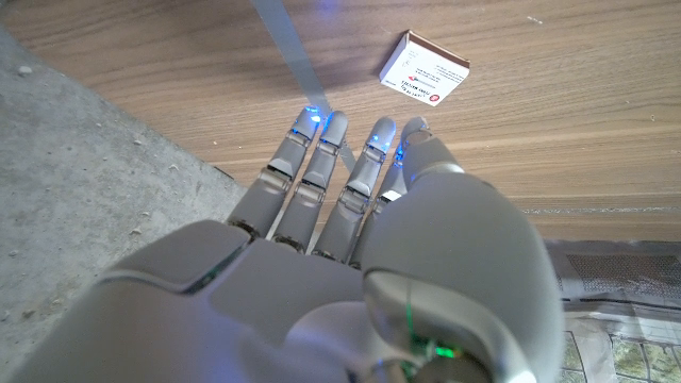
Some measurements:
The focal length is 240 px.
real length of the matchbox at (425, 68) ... 57 mm.
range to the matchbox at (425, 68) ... 173 mm.
